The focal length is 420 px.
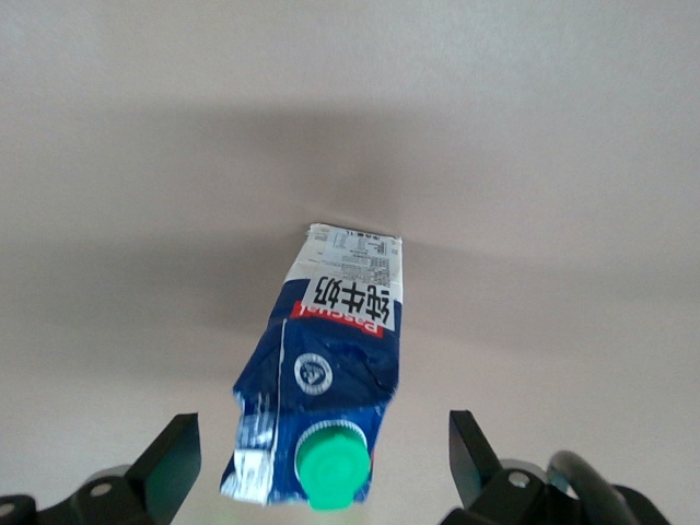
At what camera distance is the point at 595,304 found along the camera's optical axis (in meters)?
0.361

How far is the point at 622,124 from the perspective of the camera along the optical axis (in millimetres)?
301

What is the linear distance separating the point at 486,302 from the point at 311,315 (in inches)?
8.06

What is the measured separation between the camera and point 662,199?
32.1cm

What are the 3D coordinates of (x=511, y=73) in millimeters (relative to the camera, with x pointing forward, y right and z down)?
(293, 111, -133)

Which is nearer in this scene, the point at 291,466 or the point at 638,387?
the point at 291,466

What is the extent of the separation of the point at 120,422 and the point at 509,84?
49.8cm

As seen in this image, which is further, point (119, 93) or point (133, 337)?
point (133, 337)

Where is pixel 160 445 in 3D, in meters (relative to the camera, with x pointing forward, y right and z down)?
(0.124, -0.057, 0.054)

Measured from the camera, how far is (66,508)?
10.2 centimetres

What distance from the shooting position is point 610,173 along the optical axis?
0.316m

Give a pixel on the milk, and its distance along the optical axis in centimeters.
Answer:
(323, 385), 18.5 centimeters

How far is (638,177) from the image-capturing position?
1.036ft

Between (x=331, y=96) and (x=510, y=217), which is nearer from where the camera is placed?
(x=331, y=96)

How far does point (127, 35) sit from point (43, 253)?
0.209 meters

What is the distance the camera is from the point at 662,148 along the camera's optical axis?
1.004 ft

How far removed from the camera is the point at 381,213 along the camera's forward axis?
34.2 cm

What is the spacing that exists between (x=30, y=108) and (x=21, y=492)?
47.1cm
